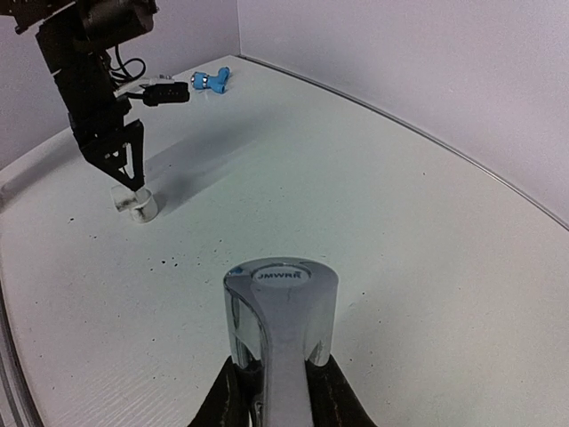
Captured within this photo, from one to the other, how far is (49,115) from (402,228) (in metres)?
0.746

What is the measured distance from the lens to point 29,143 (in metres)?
0.539

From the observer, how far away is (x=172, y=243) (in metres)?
0.362

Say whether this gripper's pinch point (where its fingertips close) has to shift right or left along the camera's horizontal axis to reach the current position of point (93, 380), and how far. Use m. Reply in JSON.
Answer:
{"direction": "left", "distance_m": 0.193}

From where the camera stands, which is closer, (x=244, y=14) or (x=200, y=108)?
(x=200, y=108)

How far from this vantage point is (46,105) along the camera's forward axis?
20.72 inches

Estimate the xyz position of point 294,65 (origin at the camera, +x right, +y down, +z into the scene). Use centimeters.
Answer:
(4.2, -37.6, 71.4)

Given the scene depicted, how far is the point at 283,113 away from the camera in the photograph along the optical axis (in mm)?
554

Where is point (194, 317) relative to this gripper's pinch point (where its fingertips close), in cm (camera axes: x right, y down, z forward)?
(-9.0, 5.6, 20.5)

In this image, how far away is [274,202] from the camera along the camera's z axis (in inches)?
15.90

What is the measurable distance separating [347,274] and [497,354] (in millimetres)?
201

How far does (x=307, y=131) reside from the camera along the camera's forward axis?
515 mm

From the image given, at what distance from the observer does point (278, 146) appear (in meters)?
0.486

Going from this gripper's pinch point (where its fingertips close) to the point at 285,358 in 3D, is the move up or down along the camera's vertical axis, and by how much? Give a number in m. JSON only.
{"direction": "up", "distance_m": 0.020}

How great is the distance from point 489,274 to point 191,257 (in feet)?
1.213

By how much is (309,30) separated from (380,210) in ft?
1.555

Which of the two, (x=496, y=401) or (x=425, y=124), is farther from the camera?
(x=425, y=124)

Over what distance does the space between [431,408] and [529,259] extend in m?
0.261

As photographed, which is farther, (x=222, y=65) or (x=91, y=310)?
(x=222, y=65)

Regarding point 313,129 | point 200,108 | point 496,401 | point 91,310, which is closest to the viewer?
point 496,401

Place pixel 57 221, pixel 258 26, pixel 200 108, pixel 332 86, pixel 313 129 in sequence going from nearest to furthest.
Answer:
pixel 57 221
pixel 313 129
pixel 200 108
pixel 332 86
pixel 258 26

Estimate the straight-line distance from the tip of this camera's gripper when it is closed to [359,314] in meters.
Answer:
0.227

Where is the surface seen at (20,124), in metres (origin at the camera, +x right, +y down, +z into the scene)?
(-0.577, -0.202, 0.499)

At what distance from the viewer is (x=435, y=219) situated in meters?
0.380

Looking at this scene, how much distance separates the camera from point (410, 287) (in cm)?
31.5

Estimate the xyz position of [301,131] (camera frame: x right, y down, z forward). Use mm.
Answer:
(41, -143, 515)

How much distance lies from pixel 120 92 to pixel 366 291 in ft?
1.113
